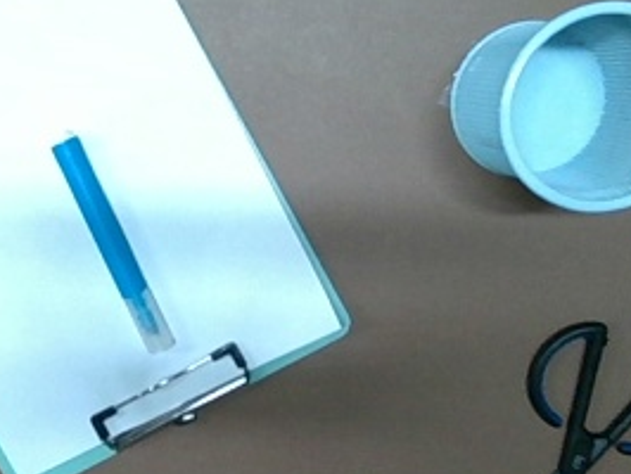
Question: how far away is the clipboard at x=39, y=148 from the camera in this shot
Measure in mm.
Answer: The clipboard at x=39, y=148 sits about 490 mm away.

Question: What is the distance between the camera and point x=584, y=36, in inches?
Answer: Roughly 19 in.

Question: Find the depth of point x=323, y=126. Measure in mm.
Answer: I'd estimate 506 mm.

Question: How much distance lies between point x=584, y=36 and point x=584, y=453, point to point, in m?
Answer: Approximately 0.23 m.

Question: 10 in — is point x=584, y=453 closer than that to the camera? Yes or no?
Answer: no

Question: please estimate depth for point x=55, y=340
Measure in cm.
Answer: Looks like 51 cm.

